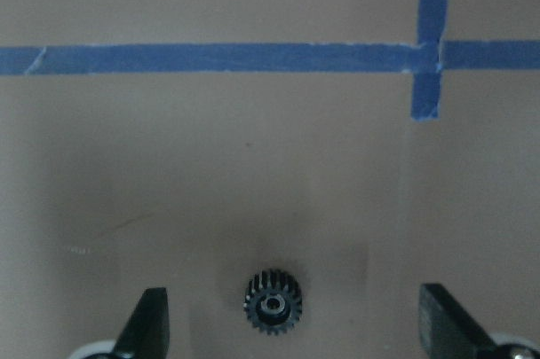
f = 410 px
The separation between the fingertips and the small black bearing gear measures 0.8 centimetres.
